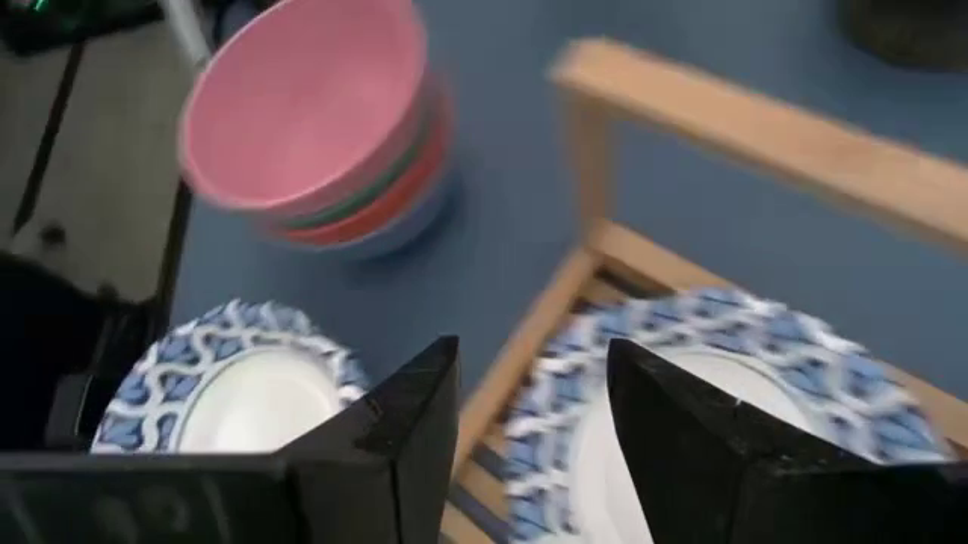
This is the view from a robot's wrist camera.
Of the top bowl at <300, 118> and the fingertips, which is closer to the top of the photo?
the top bowl at <300, 118>

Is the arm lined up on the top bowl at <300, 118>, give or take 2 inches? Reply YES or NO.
NO

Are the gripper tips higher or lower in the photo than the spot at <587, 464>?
higher

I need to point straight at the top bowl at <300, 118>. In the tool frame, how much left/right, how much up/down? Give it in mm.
139 millimetres left, then 38 millimetres up

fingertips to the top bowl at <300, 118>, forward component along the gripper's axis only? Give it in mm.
258 millimetres

